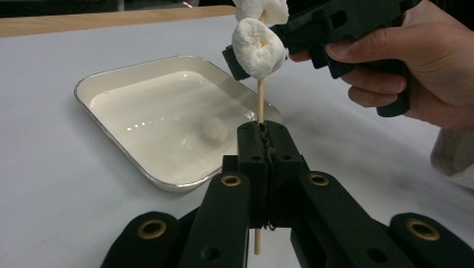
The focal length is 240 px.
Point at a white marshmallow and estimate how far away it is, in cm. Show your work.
Pixel: (257, 45)
Edge pixels: (236, 28), (277, 69)
Span in the image = sqrt((277 - 236)^2 + (69 - 28)^2) = 58 px
Actual span ≈ 2.8 cm
Depth = focal length * actual span / span in the image = 240 * 2.8 / 58 = 11.6 cm
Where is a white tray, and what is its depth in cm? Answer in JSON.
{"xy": [168, 105], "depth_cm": 24.5}
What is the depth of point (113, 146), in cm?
19.4
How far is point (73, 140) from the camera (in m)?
0.19
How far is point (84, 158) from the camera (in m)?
0.18
